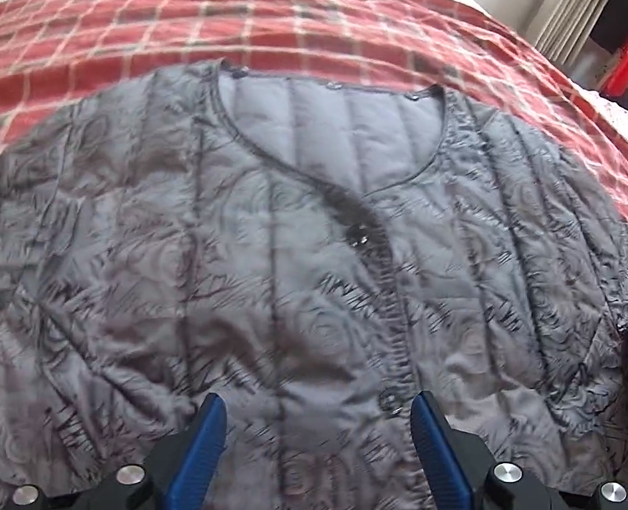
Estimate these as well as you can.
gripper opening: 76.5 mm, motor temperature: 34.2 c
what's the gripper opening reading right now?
76.5 mm
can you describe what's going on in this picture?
a grey quilted jacket is spread out flat on a red checked cloth, with its front done up. two gripper fingers with blue pads reach in from the bottom edge, and there's some pale draped fabric and a bit of bright red in the top right corner.
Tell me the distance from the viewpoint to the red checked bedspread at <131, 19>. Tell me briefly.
30.8 cm from the camera.
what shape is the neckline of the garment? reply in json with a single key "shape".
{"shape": "rounded, dipping to a slight v at the front"}
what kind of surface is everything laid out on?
it's a red fabric with a pale checked pattern, maybe a bedspread.
